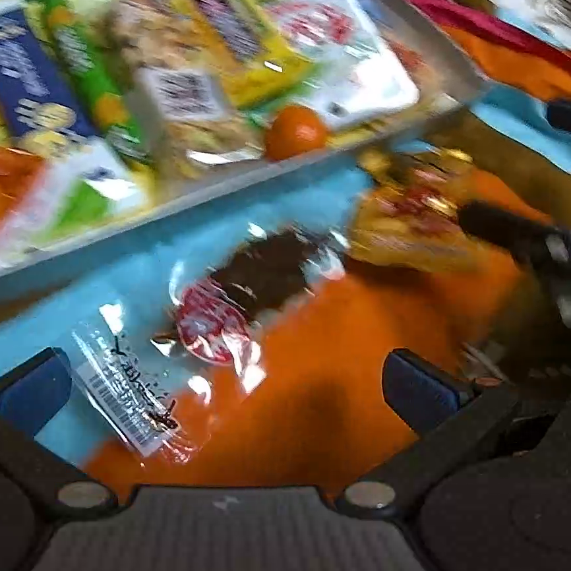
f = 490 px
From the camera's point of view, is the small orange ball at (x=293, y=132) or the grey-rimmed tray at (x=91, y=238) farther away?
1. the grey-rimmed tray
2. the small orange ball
2.
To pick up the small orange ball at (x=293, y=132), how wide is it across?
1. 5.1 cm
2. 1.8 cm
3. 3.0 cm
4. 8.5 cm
3.
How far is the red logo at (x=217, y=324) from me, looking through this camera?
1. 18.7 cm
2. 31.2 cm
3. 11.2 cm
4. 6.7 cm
1.
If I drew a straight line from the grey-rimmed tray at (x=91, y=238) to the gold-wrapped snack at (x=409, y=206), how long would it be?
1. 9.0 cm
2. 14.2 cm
2.
